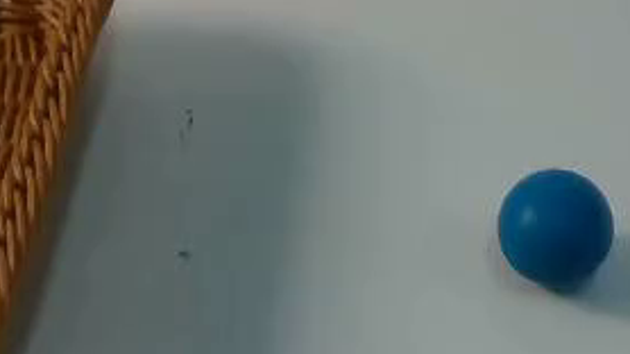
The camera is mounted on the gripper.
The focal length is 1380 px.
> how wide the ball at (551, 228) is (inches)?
about 1.7 inches
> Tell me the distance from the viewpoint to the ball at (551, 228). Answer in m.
about 0.482 meters
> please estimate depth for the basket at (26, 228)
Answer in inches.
about 17.5 inches
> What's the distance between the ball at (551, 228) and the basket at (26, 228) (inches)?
about 7.0 inches
